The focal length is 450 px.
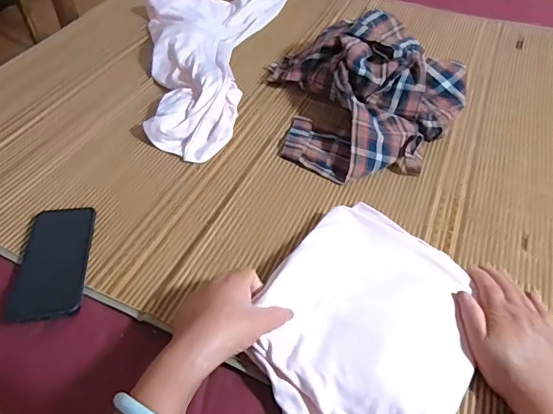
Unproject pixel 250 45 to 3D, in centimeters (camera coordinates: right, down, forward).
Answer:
(-5.7, -34.7, 93.5)

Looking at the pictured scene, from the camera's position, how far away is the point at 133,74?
2.700 ft

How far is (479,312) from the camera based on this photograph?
1.675 ft

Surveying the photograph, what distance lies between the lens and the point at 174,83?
79.1cm

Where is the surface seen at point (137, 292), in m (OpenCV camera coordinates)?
(-0.164, 0.099, 0.524)

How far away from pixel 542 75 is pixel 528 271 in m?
0.526

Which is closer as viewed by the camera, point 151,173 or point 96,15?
point 151,173

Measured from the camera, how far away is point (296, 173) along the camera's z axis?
687mm

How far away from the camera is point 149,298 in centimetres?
52.0

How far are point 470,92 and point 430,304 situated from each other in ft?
1.722

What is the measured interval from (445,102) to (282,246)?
383 mm

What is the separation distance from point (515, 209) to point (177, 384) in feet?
1.746

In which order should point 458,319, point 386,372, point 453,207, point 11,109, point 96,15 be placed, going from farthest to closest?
point 96,15 > point 11,109 > point 453,207 > point 458,319 > point 386,372

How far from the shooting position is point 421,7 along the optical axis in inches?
42.57

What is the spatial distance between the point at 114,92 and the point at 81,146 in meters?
0.146

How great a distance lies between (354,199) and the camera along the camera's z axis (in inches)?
25.98

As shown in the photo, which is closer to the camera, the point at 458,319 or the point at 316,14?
the point at 458,319

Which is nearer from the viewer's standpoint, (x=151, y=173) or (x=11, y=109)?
(x=151, y=173)

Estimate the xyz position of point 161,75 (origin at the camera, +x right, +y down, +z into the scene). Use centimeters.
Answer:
(-21.8, -24.8, 82.0)

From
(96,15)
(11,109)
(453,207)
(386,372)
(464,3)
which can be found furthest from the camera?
(464,3)

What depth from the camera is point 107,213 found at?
1.985 feet

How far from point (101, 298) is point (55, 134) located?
33.3cm

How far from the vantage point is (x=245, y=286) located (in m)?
0.466
